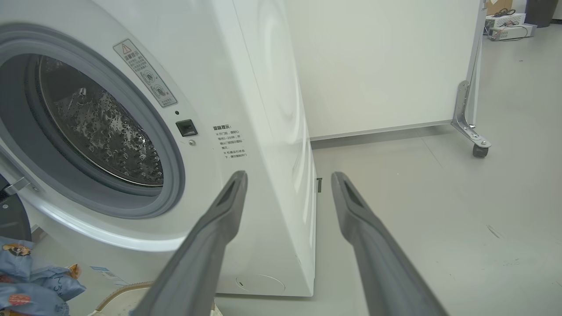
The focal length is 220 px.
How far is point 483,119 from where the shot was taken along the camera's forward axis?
85.5 cm

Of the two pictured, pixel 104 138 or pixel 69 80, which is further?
pixel 104 138

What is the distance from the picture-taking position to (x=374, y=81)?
743 mm

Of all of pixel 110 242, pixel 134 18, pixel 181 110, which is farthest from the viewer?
pixel 110 242

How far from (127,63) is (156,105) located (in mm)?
50

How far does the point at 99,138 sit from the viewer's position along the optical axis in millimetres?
531

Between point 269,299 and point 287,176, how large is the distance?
328 mm

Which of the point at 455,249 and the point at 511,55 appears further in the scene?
the point at 511,55

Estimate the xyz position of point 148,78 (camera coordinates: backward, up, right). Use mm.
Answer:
(-231, 84, -138)

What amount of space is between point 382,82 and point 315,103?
0.236m

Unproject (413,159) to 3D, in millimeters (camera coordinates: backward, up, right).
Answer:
(-760, -13, 481)

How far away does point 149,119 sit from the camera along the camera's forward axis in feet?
0.843

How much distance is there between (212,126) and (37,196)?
1.388 feet

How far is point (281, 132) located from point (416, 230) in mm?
465

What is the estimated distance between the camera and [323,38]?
0.685 meters

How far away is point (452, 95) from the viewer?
0.747 m

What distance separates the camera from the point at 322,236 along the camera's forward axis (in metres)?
0.596

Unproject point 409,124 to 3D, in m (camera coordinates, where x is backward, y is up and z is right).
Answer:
(-0.818, 0.119, 0.502)

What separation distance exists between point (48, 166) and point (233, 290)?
42.7 cm

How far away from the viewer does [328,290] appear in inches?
18.79

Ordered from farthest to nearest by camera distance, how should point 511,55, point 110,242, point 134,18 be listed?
point 511,55 → point 110,242 → point 134,18

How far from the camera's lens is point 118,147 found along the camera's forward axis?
566 millimetres

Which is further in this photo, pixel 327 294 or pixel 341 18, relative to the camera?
pixel 341 18
